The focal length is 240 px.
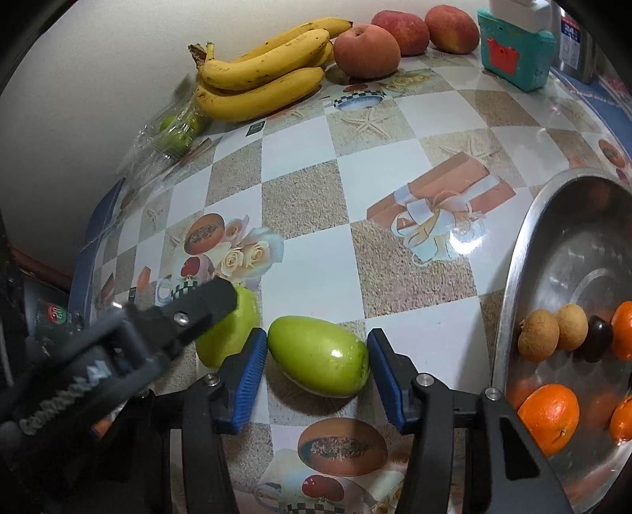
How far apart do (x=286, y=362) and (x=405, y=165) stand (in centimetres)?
14.7

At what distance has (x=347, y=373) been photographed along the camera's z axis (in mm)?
97

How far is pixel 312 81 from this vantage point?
0.200m

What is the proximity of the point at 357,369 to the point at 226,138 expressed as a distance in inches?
11.05

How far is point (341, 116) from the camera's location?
0.187 m

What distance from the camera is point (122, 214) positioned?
1.048 feet

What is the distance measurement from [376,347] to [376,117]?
7.24 inches

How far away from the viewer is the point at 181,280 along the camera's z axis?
0.652 ft

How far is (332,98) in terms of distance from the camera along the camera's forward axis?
0.665ft

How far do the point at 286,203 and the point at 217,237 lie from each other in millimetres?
69

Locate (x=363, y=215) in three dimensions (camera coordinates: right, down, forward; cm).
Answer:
(3.2, -3.7, 15.1)

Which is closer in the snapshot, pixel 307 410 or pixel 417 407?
pixel 417 407

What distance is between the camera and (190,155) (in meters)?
0.275

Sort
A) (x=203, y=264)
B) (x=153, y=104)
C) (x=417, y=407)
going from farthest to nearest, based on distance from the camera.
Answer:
(x=153, y=104) → (x=203, y=264) → (x=417, y=407)

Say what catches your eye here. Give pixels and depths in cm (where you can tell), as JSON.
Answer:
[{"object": "clear bag", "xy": [173, 131]}, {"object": "steel bowl", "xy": [513, 284], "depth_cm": 7.9}, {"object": "tablecloth", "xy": [316, 253], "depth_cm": 15.6}]

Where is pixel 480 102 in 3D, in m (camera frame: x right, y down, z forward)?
(0.151, -0.154, 0.140)

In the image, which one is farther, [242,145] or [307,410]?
[242,145]

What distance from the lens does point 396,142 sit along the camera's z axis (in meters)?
0.159
